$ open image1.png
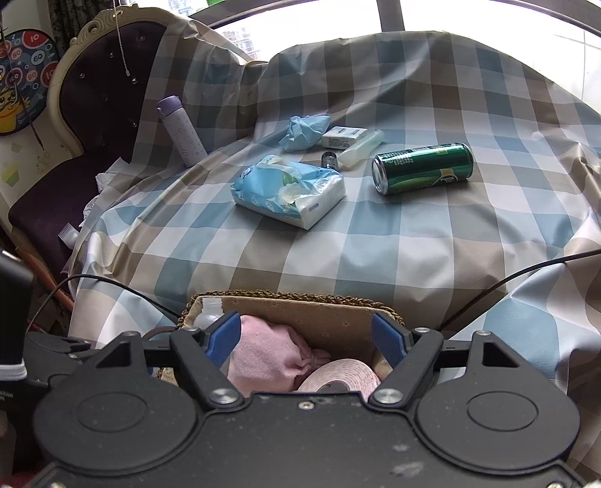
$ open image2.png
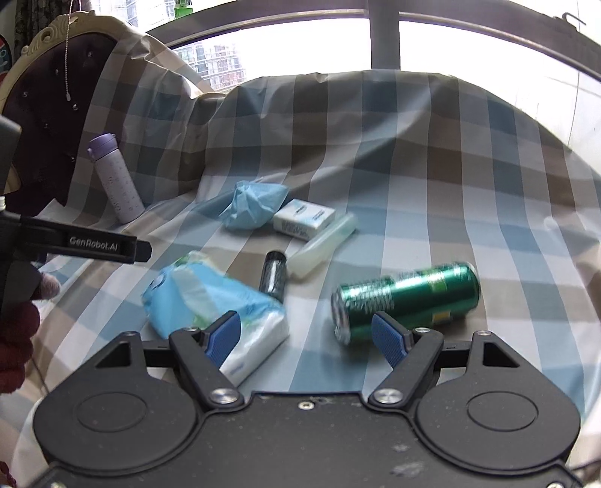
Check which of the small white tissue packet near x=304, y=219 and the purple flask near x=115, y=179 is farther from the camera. the purple flask
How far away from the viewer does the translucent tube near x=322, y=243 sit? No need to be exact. 34 cm
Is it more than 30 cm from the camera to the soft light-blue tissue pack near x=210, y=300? no
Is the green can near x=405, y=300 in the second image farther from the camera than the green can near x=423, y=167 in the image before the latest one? no
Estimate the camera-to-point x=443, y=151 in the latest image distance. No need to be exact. 41 cm
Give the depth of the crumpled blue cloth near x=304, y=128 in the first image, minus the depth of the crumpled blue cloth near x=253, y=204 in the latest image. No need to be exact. 11 cm
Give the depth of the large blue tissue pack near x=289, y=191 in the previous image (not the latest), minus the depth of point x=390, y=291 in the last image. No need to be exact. 11 cm
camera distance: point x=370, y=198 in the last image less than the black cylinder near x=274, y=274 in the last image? no
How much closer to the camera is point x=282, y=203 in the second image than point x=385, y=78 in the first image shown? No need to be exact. 12 cm
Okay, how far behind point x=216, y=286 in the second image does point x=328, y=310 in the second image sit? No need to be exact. 4 cm
